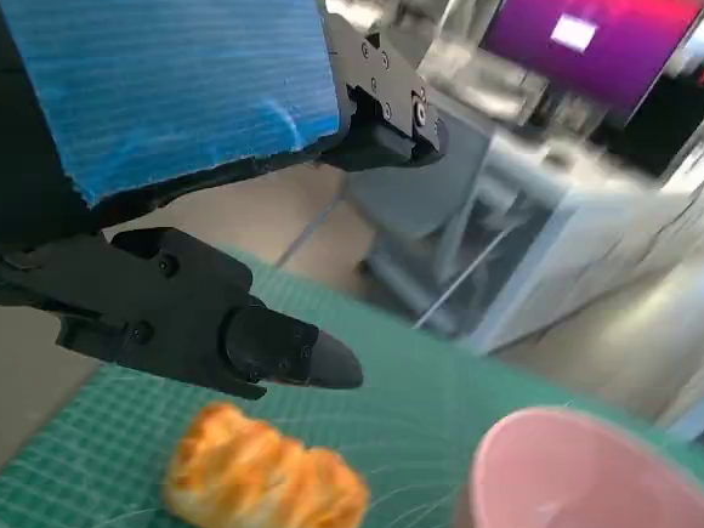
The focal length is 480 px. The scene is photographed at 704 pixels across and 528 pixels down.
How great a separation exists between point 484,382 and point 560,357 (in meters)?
1.260

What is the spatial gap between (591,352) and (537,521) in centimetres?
153.4

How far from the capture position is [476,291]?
1.361m

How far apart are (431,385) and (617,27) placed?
3.971 ft

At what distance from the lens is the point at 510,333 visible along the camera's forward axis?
146.6 centimetres

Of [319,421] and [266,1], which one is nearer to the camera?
[266,1]

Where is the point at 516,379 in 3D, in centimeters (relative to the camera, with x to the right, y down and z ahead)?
(17.1, 12.0, 49.3)

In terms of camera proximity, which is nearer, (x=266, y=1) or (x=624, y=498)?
(x=266, y=1)

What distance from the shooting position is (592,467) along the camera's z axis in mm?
313

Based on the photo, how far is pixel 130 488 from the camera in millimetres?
259

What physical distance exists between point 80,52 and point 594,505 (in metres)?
0.377

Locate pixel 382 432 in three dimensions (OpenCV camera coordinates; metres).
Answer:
(0.024, 0.131, 0.366)

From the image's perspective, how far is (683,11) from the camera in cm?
112.8

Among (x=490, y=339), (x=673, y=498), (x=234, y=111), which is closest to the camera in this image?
(x=234, y=111)

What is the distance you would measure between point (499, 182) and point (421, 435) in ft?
3.046

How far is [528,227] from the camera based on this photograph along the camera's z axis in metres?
1.194

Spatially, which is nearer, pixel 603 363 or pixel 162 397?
pixel 162 397

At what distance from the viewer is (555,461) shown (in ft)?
1.024

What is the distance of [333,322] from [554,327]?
148.3 cm

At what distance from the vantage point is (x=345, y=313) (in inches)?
18.67

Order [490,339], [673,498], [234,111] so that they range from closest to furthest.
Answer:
[234,111], [673,498], [490,339]

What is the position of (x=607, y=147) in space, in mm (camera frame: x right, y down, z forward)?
(857, -391, 1595)

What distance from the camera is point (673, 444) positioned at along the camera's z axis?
0.486 metres
